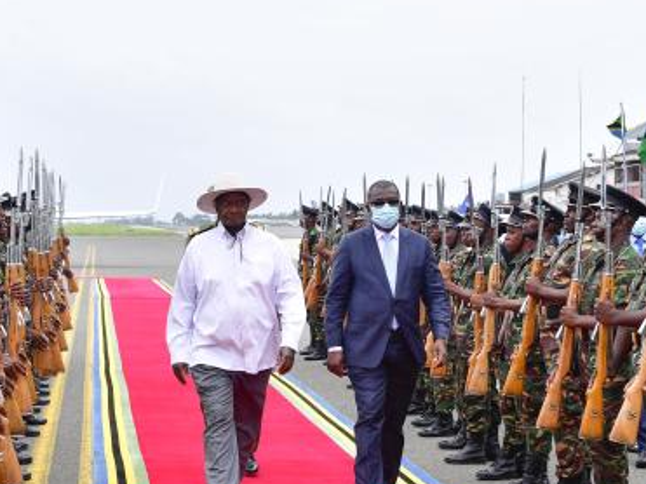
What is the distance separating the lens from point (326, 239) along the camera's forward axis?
21788 mm

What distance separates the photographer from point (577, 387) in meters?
9.18

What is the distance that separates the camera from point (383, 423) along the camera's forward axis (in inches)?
360

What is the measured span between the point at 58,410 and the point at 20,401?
2093 mm

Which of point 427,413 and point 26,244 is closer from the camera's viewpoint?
point 427,413

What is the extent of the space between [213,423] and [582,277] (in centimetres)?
266

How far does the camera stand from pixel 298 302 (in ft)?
29.6

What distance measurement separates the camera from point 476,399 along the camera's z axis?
11665 mm

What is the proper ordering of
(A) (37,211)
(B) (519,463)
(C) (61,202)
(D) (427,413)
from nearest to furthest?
(B) (519,463)
(D) (427,413)
(A) (37,211)
(C) (61,202)

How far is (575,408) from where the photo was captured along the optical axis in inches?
361

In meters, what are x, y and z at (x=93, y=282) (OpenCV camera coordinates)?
(-6.39, 1.15, 39.40)

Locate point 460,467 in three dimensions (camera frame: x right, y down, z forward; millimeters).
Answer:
(1108, 1816, 11246)

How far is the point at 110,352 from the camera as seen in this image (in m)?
20.5

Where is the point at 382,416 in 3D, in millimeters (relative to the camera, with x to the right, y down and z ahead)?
(385, 1138, 9111)

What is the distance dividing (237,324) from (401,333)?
1.13 metres

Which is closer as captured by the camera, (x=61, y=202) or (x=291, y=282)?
(x=291, y=282)

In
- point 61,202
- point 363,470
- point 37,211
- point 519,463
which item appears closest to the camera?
point 363,470

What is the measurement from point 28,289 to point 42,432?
118 inches

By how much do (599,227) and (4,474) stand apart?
4367 millimetres

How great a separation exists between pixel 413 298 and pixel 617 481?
6.01ft

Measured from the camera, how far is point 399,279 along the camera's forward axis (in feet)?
30.7

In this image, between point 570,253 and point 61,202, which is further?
point 61,202

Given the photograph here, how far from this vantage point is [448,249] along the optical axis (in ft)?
50.2
